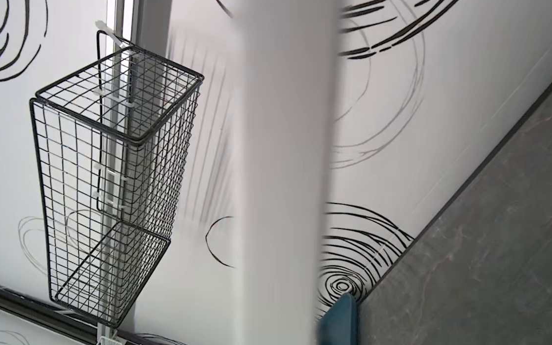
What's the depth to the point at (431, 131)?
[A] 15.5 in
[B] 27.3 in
A
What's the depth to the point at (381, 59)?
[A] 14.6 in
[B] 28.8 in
A
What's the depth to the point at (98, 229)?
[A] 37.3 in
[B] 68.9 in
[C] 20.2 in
C
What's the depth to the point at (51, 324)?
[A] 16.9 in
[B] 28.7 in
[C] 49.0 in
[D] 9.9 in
B
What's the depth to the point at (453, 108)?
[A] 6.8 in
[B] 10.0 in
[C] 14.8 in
C
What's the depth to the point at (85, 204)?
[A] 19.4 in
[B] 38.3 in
A
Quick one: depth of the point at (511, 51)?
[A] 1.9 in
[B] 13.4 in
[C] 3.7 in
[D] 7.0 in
B
